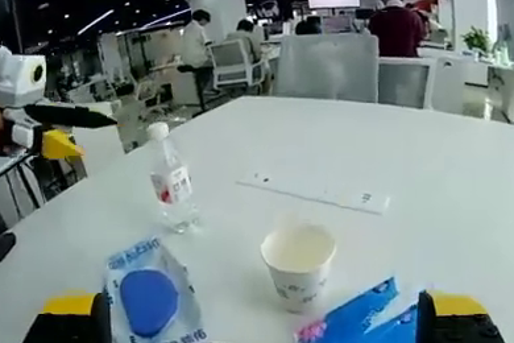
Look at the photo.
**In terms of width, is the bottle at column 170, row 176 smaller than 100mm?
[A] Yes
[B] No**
A

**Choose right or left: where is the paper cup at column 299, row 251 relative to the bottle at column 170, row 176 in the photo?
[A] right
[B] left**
A

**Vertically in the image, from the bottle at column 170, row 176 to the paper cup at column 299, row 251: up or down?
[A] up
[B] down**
B

